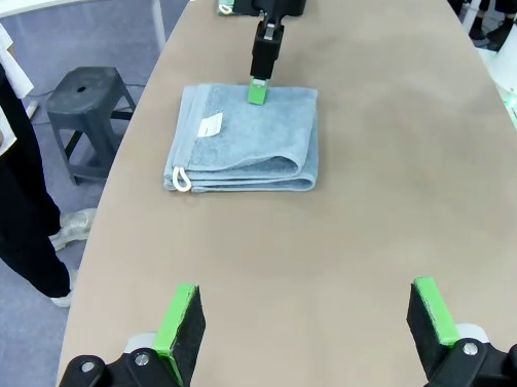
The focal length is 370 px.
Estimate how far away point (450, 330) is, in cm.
10.4
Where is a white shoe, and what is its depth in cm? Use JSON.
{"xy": [76, 223], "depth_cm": 125.0}
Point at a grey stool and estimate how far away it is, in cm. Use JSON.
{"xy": [81, 107], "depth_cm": 113.3}
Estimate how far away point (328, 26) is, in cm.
66.5
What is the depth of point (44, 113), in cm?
168.3
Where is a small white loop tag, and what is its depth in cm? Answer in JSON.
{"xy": [179, 171], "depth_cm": 43.2}
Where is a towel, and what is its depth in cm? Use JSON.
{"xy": [234, 145], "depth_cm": 46.0}
